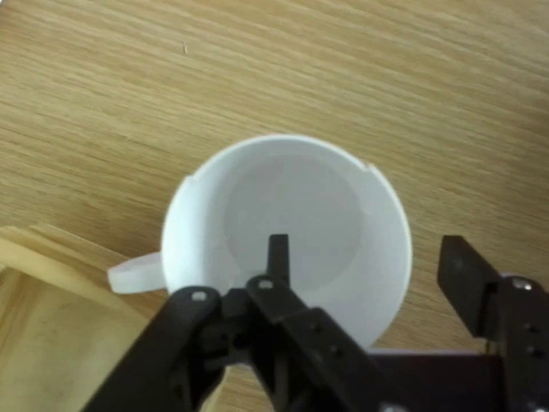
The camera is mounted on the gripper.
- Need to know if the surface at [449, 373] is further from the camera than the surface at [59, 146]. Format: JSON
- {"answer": false}
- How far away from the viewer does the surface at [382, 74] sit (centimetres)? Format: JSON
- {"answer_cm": 20.1}
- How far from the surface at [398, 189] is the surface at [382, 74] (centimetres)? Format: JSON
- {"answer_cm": 5.6}
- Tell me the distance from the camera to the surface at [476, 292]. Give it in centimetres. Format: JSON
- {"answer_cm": 13.4}
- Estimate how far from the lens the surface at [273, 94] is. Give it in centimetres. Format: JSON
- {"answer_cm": 20.3}
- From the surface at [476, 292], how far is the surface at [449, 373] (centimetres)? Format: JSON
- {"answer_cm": 5.5}
